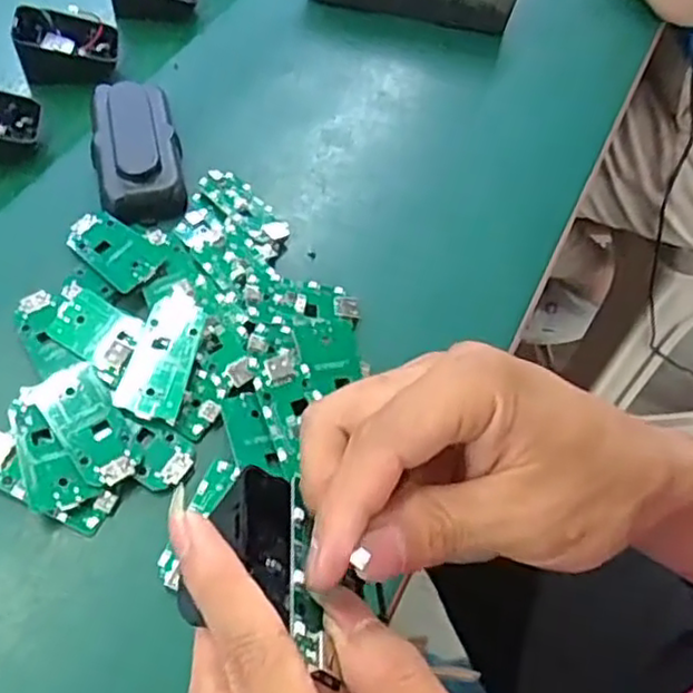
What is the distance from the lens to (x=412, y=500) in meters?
0.223

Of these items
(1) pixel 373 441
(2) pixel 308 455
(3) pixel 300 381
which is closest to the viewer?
(1) pixel 373 441

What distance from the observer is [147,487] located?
34.0 cm

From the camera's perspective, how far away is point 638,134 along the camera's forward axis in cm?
72.2

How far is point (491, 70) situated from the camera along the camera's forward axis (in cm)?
55.3

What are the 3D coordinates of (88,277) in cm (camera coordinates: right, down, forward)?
(-14.1, -3.8, 38.9)

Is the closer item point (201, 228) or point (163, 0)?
point (201, 228)

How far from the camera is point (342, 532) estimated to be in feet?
0.681

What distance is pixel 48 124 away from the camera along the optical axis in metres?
0.473

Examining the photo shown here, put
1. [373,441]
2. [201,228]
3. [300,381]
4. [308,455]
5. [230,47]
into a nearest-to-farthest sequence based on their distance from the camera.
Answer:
[373,441], [308,455], [300,381], [201,228], [230,47]

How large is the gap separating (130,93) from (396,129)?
0.181 m

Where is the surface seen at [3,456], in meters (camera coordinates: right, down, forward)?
(-0.158, 0.050, 0.330)

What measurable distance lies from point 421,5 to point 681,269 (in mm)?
448

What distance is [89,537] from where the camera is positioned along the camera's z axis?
329 mm

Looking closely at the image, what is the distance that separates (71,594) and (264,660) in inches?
6.67

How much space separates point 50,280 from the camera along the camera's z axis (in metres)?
0.391

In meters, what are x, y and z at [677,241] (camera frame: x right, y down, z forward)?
(0.348, -0.114, 0.791)

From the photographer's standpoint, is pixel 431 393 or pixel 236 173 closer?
pixel 431 393

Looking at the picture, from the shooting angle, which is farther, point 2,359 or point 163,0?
point 163,0

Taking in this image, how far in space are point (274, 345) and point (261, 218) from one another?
0.300ft

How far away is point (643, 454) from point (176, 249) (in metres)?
0.262

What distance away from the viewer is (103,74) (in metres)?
0.486

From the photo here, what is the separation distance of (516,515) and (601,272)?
2.623ft
